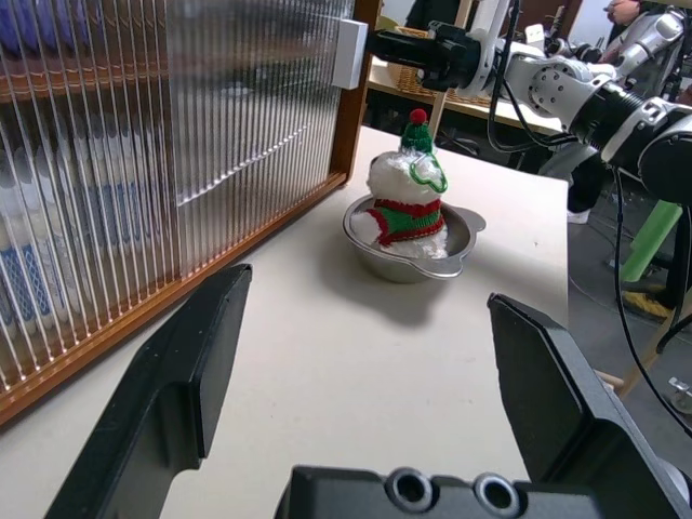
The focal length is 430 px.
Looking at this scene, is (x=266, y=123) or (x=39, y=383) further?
(x=266, y=123)

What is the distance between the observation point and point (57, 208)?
198 mm

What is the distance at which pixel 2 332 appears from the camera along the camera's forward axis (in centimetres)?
19.6

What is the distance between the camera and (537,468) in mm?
82

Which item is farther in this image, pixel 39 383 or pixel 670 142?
pixel 670 142

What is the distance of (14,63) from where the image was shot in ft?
0.525

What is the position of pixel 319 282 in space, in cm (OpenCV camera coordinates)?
(-2.2, 1.8, 36.2)

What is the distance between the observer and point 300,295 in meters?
0.345

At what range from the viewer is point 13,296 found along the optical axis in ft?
0.637

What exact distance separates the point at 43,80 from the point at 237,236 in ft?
0.629

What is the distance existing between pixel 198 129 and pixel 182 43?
51 millimetres

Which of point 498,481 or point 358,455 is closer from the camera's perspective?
point 498,481

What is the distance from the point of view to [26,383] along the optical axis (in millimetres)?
216

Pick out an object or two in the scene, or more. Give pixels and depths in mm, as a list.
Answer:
- white bottles (31, 260): 196 mm

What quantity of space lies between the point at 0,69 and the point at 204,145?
12.3 centimetres

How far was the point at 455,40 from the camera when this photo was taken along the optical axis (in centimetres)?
39.4

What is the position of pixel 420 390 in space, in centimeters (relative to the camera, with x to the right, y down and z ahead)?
(4.8, 8.4, 27.5)
